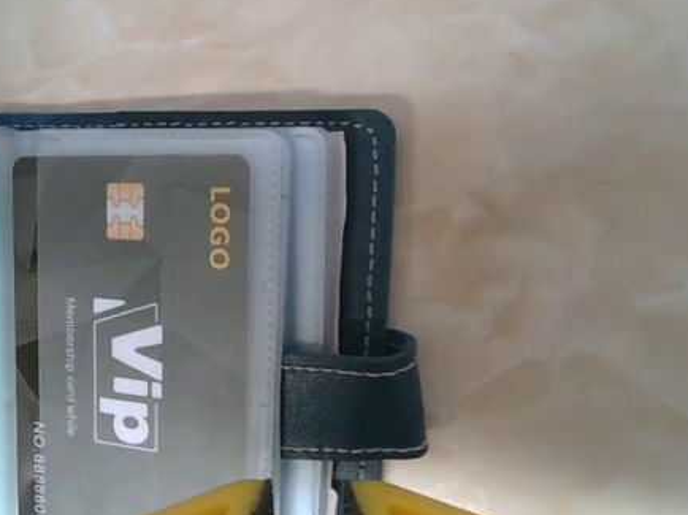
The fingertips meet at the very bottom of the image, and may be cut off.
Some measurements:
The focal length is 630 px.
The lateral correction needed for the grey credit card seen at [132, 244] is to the left.
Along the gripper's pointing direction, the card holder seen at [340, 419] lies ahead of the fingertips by 2 centimeters.
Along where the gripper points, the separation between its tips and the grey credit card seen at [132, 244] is 4 centimeters.
